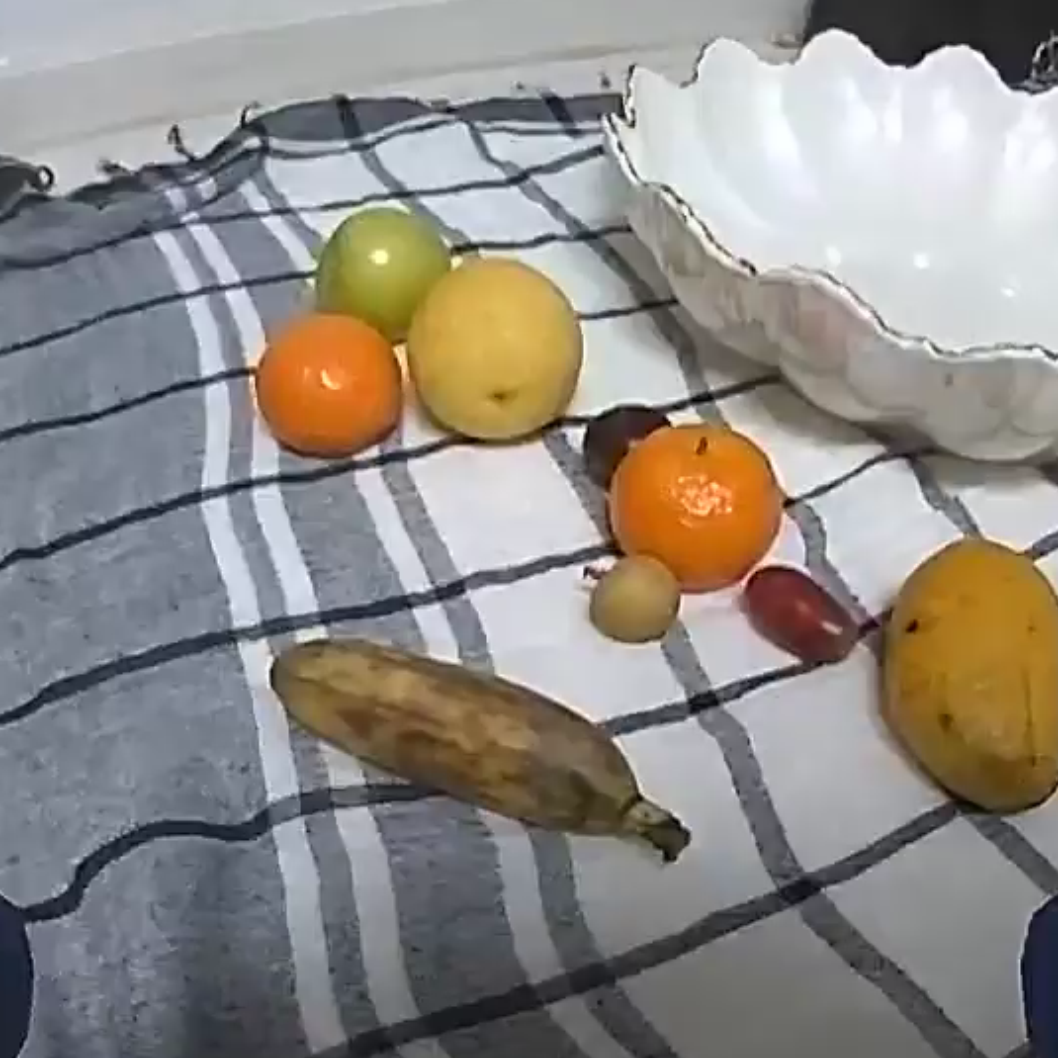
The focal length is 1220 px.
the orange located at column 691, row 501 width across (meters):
0.047
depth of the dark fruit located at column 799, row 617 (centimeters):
31.6
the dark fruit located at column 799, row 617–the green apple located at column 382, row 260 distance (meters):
0.187
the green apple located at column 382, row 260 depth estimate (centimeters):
40.0
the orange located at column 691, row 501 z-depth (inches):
12.7
